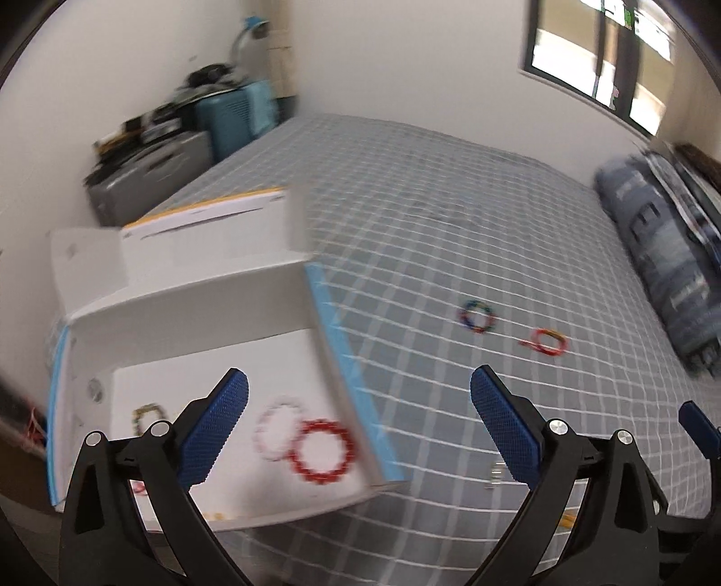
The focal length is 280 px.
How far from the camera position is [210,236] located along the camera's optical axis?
1.445 feet

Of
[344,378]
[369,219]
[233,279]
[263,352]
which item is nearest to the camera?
[344,378]

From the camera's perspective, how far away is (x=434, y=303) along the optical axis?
422mm

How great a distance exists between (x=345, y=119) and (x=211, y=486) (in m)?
1.252

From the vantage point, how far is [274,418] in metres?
0.283

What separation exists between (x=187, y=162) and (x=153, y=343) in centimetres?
73.3

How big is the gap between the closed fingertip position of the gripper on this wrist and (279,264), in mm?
181

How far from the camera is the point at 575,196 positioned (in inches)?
30.38

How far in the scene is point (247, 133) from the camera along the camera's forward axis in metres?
0.903

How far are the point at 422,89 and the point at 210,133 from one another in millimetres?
835

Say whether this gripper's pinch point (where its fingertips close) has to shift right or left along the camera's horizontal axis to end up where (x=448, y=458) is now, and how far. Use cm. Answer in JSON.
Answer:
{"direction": "right", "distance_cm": 10.0}

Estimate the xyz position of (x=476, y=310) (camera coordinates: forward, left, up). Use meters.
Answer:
(0.419, -0.190, -0.023)

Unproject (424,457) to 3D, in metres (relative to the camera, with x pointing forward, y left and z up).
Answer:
(0.262, -0.072, -0.177)

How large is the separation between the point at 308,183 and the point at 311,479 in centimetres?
68.2

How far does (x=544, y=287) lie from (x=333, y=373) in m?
0.459

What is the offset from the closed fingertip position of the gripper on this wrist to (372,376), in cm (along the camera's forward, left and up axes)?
(19.8, -1.7, -6.3)

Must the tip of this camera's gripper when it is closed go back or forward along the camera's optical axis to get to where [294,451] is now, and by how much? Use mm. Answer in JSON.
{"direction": "forward", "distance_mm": 128}

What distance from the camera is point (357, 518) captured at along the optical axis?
21.3 centimetres

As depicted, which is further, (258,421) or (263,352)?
(263,352)

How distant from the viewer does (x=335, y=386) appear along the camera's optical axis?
307mm

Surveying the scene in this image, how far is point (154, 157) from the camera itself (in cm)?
60.3

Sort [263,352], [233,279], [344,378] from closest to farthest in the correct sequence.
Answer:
[344,378], [233,279], [263,352]

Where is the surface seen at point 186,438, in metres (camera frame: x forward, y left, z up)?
(0.062, 0.050, -0.042)

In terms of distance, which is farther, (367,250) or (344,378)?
(367,250)

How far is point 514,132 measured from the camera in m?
0.854

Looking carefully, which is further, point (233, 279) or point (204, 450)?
point (233, 279)

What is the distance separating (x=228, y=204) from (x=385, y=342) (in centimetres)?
35.8
